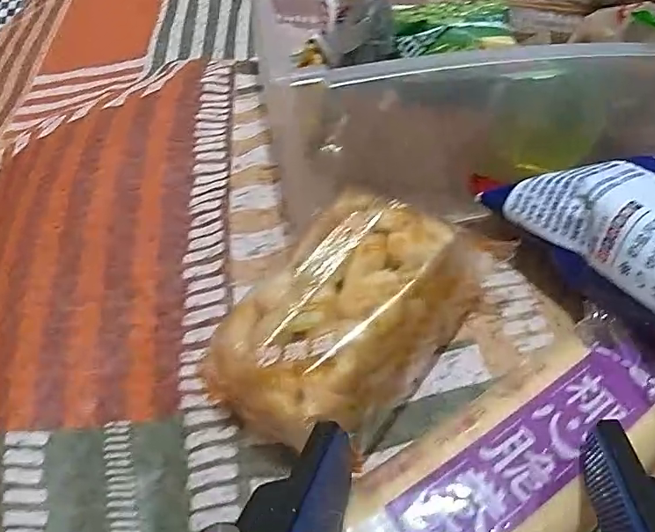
Q1. Where in the image can you see the purple-labelled biscuit pack?
A1. (495, 483)

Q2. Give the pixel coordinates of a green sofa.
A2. I'd need a view that shows the green sofa, and this one doesn't.

Q3. what is distance of the spot at pixel (16, 409) to the camera
(Unit: inches) Reply in plain English.
A3. Maybe 6.6 inches.

